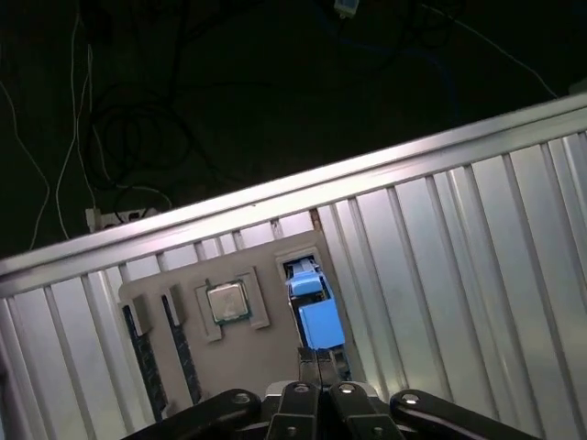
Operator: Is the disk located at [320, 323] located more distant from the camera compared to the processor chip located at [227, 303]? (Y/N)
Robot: N
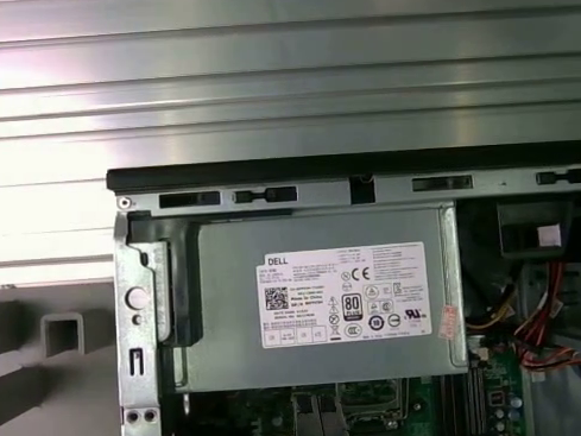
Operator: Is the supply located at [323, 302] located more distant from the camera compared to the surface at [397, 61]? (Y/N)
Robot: N
